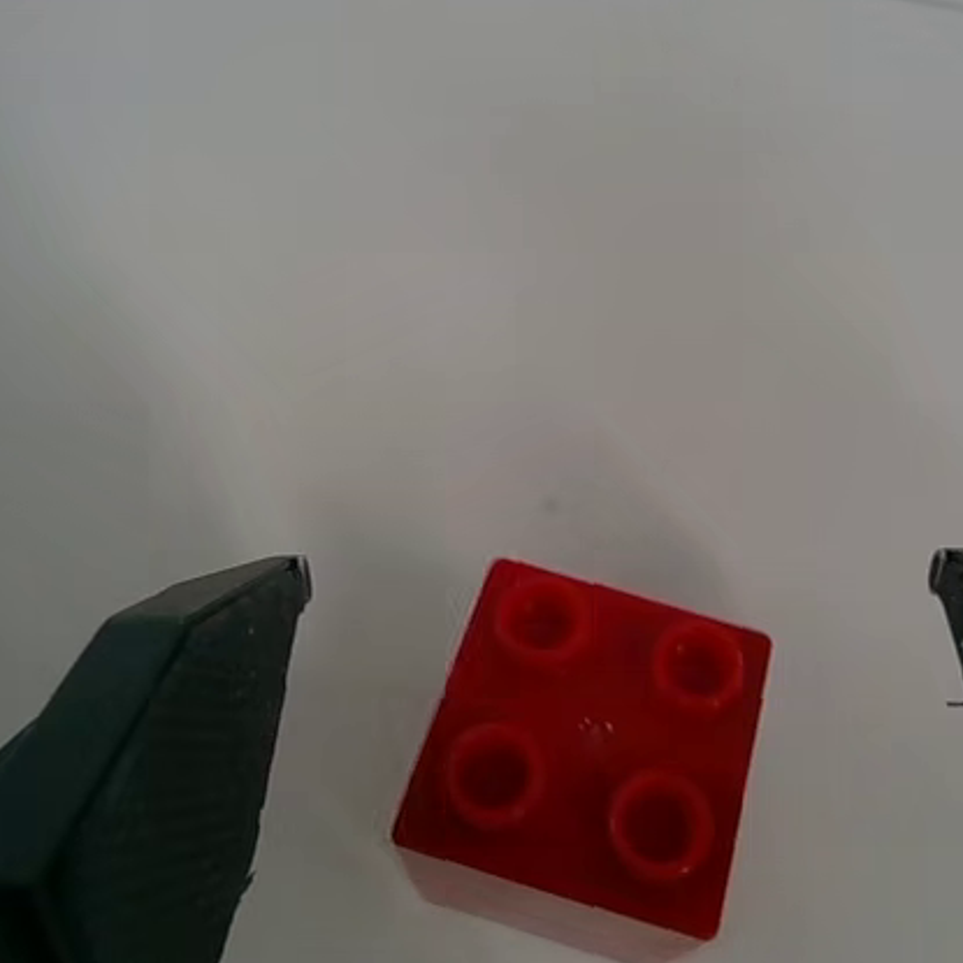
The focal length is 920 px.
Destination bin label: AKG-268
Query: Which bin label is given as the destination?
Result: The destination bin label is AKG-268.
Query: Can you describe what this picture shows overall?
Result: A camera looks down at a plain, pale grey-white surface with a single red toy brick near the bottom of the view. Dark gripper fingers show at the left and right edges, one on either side of the brick.
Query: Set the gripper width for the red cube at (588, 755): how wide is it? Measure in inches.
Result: 1.3 in.
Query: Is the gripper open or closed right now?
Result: The gripper is open, with its two dark fingers spread apart.
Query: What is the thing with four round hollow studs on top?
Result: A red toy building block
